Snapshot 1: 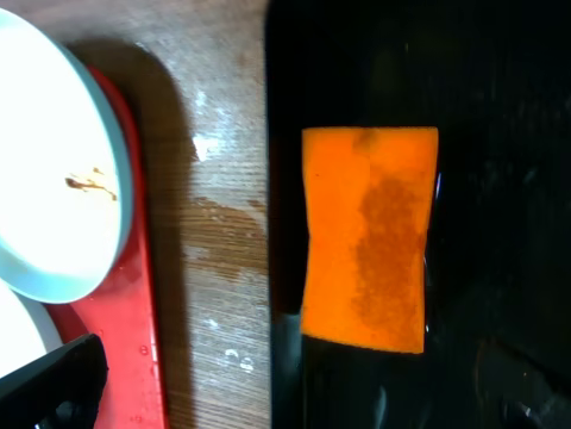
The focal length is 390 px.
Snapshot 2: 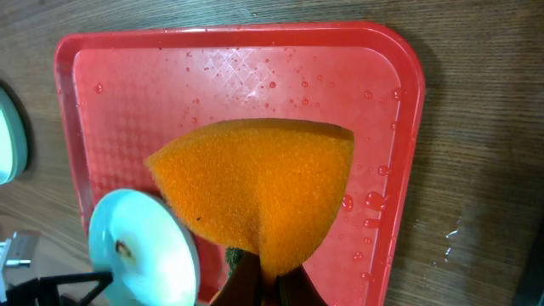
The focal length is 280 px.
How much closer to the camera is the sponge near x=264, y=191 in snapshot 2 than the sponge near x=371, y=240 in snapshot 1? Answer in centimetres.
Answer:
8.3
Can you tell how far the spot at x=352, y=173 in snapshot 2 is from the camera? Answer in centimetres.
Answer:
22.2
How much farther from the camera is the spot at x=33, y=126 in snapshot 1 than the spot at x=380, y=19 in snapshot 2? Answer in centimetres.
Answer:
6.4
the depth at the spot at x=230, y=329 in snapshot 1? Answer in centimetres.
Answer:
23.3
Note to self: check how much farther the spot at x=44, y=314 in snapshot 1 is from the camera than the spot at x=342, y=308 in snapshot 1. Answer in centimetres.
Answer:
11.5
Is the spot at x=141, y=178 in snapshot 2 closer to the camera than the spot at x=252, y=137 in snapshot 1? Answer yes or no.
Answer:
no
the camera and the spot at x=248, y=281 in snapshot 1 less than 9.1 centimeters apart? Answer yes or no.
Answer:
no
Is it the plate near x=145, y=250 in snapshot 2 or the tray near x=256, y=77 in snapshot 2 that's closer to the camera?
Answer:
tray
